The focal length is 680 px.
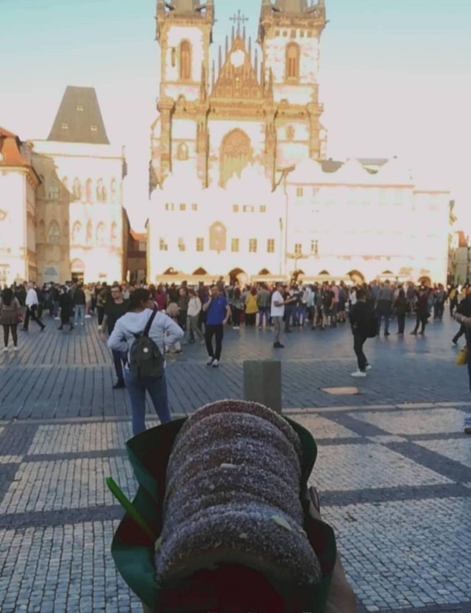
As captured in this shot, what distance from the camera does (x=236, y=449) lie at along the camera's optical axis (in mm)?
2312

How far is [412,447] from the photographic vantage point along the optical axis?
268 inches

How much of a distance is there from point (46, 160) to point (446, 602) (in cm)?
6328

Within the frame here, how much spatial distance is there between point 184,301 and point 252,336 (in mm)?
2561

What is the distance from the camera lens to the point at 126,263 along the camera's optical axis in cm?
7231

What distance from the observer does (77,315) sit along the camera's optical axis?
1091 inches

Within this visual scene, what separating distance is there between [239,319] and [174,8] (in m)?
60.6

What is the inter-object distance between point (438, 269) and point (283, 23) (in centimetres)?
3319

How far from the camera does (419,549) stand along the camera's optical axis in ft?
13.6

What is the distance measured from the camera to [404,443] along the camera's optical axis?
274 inches

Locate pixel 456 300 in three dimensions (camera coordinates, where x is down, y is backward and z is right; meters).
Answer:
(-0.29, -32.03, 10.41)

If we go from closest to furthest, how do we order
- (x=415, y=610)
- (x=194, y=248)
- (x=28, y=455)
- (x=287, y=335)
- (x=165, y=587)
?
(x=165, y=587) → (x=415, y=610) → (x=28, y=455) → (x=287, y=335) → (x=194, y=248)

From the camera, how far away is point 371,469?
5.89 metres

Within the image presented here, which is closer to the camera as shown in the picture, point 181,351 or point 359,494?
point 359,494

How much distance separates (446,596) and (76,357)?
12.8 meters

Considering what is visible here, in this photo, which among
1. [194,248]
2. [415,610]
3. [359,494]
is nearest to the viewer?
[415,610]

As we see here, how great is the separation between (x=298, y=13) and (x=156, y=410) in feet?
257

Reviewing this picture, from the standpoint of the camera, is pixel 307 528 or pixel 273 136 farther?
pixel 273 136

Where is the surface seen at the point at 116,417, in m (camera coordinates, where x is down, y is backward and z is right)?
(1.37, -8.38, -1.46)

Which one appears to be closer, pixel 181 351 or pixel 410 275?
pixel 181 351

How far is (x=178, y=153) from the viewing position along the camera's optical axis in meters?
72.3

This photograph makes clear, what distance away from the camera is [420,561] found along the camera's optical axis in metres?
3.96

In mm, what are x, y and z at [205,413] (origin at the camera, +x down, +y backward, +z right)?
(414, -2639, -114)
